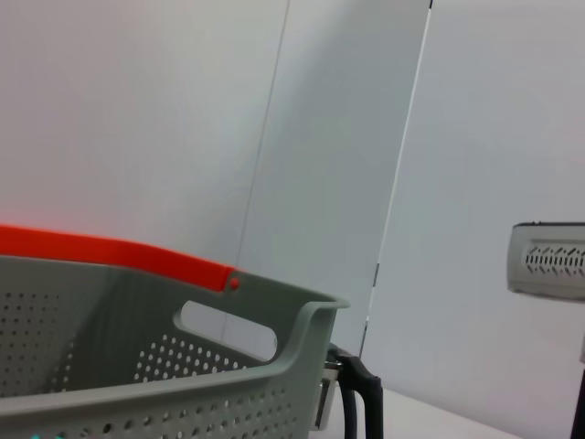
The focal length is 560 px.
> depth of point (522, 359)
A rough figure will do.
Seen from the camera, point (522, 359) lies at a depth of 86 centimeters.
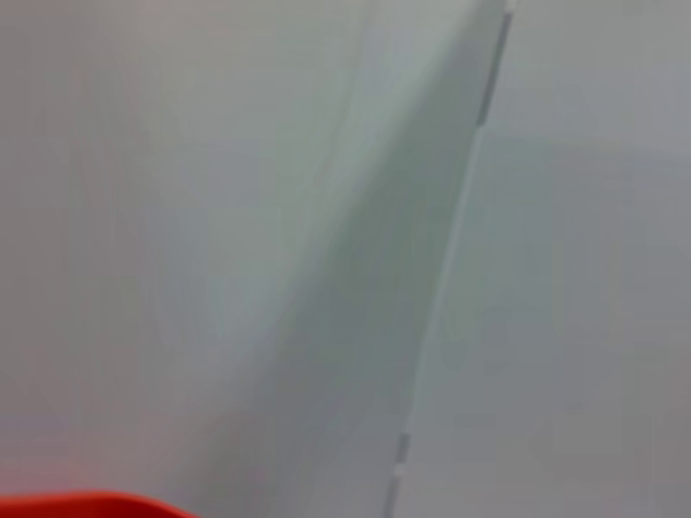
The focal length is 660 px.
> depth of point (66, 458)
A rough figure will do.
Seen from the camera, point (66, 458) lies at a depth of 42 centimeters.
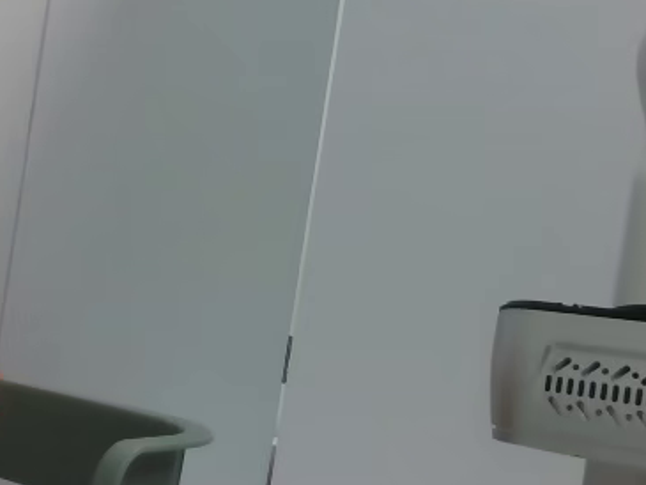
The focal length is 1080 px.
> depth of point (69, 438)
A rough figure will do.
Seen from the camera, point (69, 438) lies at a depth of 39 centimeters.
